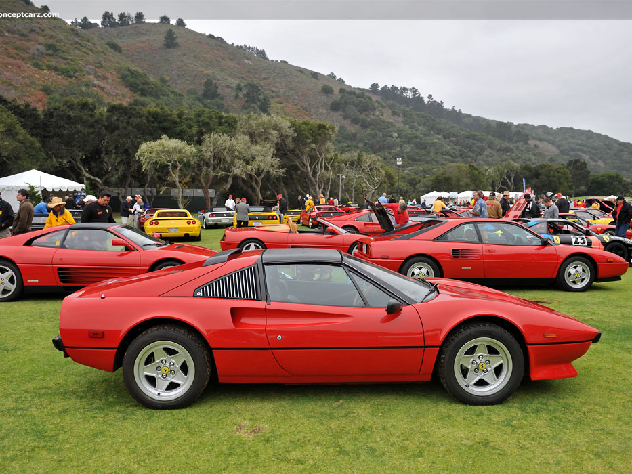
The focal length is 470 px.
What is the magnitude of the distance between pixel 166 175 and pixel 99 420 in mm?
45531

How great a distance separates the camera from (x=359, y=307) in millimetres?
3688

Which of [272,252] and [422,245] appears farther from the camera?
[422,245]

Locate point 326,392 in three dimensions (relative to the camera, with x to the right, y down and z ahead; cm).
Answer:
(9, 131, 397)

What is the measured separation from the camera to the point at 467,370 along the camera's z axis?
3.73 m

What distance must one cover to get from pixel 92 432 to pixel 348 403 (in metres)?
1.87

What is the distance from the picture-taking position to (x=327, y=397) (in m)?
3.87

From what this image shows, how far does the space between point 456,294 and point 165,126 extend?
168ft

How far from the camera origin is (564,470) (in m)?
2.80

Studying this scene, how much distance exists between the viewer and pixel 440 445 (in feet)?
10.1

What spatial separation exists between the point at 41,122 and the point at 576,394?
5273 centimetres

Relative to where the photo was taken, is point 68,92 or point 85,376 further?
point 68,92

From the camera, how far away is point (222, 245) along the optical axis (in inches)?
440

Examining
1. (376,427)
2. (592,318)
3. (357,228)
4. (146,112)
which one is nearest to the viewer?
(376,427)

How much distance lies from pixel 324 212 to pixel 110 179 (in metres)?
32.9

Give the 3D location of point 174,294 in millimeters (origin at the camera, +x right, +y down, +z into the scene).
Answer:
(-1124, 454, 3736)

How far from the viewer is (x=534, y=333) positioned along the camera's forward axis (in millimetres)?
3678

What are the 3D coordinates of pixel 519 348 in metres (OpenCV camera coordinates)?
(1.58, 0.86, 3.65)

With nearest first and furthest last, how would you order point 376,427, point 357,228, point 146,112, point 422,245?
1. point 376,427
2. point 422,245
3. point 357,228
4. point 146,112

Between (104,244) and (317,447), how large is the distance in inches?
222

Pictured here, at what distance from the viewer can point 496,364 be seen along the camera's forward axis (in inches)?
146

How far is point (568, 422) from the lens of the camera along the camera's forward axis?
342 centimetres

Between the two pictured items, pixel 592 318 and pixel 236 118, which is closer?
pixel 592 318
